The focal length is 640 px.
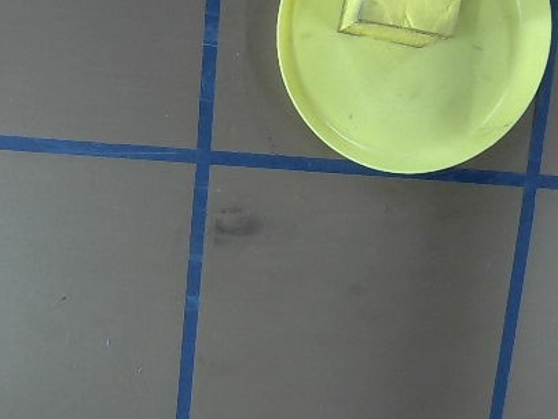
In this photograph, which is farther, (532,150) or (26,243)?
(532,150)

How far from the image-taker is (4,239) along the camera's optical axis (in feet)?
1.431

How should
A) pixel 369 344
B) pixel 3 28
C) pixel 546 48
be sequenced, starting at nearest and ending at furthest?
pixel 3 28
pixel 546 48
pixel 369 344

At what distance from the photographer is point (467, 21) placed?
1.480ft

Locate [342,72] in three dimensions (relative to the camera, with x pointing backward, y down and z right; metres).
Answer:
(-0.445, -0.095, 0.044)

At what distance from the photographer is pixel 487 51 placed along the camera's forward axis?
456 mm

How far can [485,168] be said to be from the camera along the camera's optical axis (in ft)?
1.542

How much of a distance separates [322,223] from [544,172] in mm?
165

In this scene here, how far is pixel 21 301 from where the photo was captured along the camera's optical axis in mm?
444

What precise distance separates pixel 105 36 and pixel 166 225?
0.137 m

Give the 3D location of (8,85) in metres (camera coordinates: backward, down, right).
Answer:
(-0.422, -0.085, -0.185)

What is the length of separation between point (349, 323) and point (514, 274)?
0.416 ft

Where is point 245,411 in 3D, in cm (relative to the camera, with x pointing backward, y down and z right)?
(-47.6, 15.2, -2.5)

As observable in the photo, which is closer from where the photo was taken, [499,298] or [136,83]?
[136,83]

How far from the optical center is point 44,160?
432 mm

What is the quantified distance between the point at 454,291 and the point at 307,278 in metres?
0.110

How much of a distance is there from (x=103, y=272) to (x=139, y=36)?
0.168 meters

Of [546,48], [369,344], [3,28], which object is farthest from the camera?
[369,344]

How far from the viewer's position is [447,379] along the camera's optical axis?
1.610 feet

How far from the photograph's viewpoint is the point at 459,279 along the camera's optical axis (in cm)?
48.0

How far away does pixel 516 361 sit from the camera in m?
0.495

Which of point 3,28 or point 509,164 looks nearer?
point 3,28

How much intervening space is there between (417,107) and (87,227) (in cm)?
24.7
